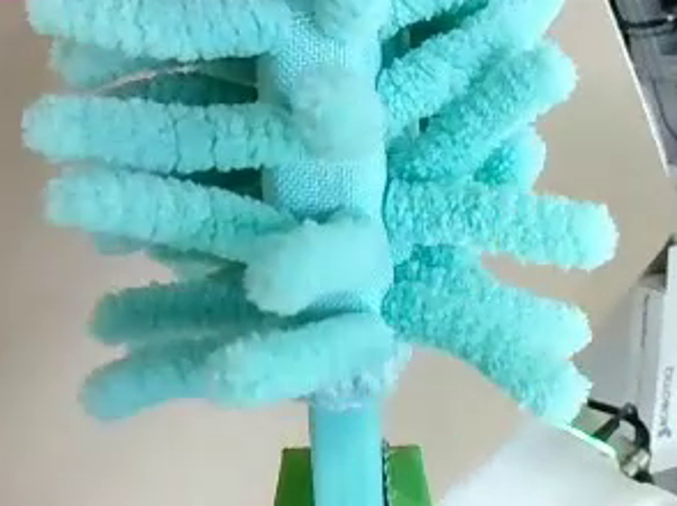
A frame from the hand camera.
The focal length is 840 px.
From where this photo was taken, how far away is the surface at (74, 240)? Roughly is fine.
It's roughly 32 centimetres from the lens.
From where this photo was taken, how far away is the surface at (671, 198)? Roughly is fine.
It's roughly 53 centimetres from the lens.
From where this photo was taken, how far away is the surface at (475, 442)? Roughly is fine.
It's roughly 47 centimetres from the lens.
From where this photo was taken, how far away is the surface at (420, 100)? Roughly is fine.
It's roughly 10 centimetres from the lens.
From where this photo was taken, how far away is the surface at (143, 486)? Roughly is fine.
It's roughly 36 centimetres from the lens.
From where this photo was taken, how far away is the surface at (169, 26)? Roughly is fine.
It's roughly 9 centimetres from the lens.
